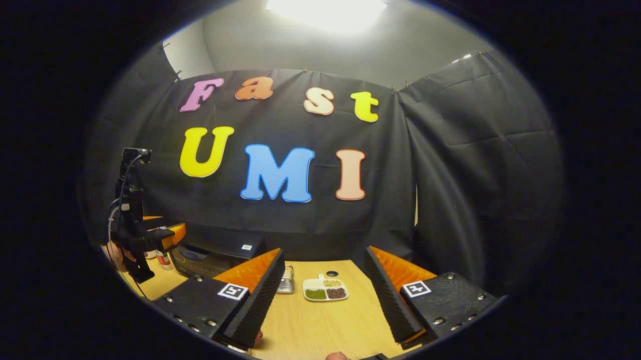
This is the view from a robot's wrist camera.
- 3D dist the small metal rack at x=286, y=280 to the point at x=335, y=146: 28.2 inches
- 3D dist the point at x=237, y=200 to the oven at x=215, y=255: 15.4 inches
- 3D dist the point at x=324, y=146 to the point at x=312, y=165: 5.0 inches
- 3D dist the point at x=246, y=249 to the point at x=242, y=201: 13.5 inches
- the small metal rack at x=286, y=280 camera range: 17.6 inches
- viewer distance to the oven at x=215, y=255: 13.6 inches
